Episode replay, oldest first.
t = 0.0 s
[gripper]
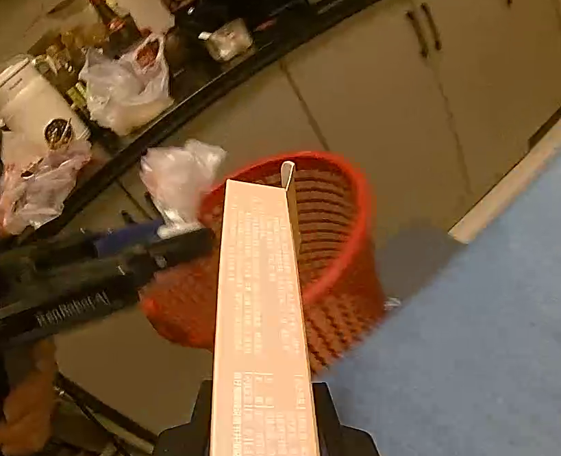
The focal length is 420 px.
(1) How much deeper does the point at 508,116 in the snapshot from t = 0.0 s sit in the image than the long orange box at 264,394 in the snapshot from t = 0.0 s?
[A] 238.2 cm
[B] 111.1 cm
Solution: B
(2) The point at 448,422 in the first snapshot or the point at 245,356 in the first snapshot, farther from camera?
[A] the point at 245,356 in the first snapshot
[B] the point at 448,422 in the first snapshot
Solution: B
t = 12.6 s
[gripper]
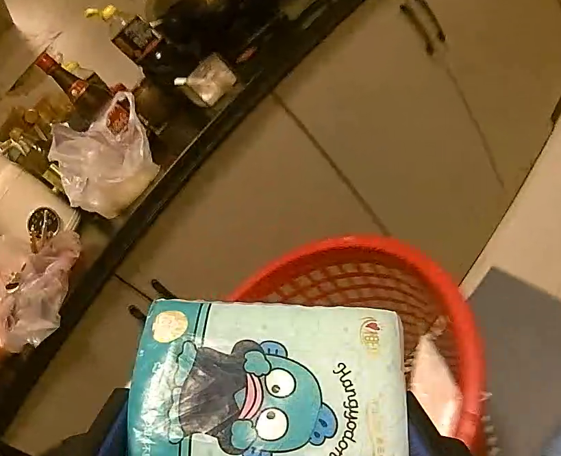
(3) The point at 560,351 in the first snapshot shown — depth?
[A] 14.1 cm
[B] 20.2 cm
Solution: B
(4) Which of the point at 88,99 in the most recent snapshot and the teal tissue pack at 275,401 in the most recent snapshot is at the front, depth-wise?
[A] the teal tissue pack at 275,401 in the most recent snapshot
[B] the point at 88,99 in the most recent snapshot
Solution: A
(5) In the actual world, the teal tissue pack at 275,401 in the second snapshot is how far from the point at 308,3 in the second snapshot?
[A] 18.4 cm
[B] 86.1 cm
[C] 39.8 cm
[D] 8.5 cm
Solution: B
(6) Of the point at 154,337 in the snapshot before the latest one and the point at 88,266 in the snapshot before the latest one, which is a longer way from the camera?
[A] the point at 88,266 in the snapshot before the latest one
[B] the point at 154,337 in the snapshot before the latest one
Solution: B
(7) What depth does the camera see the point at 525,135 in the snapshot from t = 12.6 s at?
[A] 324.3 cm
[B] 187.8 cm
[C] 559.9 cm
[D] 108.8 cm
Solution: D
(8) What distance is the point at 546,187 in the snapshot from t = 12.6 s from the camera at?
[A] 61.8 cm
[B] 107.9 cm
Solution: B
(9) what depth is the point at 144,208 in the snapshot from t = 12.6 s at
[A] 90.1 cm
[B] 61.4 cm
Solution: B
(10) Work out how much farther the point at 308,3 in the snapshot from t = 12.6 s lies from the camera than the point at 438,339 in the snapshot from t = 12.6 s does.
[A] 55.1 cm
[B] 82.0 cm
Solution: A
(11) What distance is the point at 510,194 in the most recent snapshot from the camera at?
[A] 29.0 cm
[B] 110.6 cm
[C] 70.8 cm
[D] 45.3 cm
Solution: B
